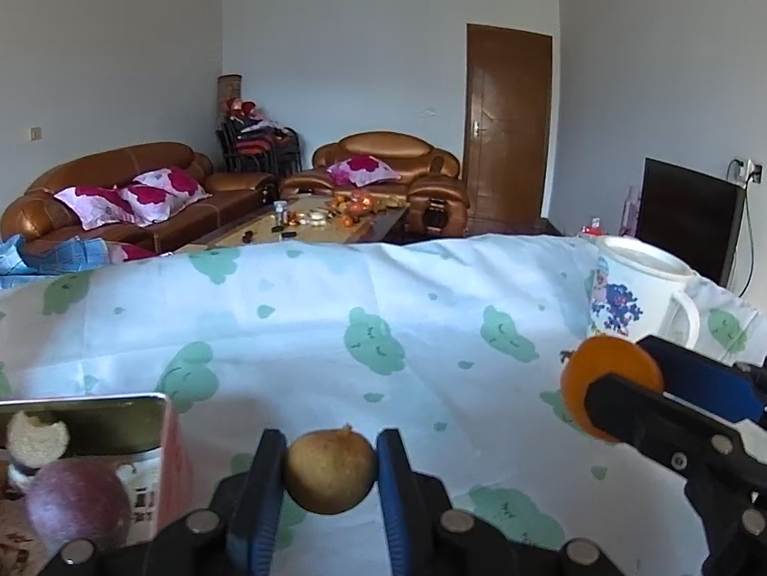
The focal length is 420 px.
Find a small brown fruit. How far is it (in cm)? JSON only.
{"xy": [329, 472], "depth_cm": 10.3}
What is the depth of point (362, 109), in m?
3.77
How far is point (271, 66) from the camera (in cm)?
373.7
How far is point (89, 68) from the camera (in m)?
2.23
